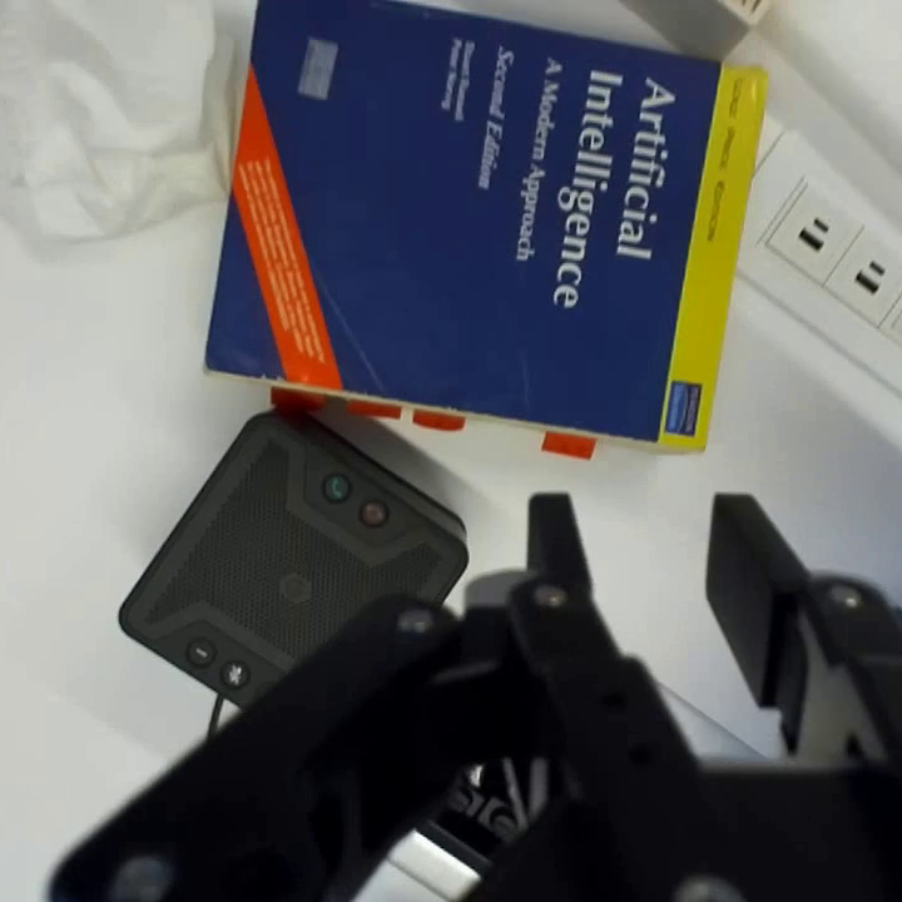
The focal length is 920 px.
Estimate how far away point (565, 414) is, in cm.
43.7
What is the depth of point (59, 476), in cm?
46.6
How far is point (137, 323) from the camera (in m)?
0.462
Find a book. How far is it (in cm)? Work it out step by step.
Pixel: (486, 208)
Opposite edges: (233, 177), (735, 260)
Size in the image = sqrt((735 - 233)^2 + (260 - 177)^2) = 509 px
Real size ≈ 23.9 cm
Depth = focal length * real size / size in the image = 920 * 23.9 / 509 = 43.2 cm
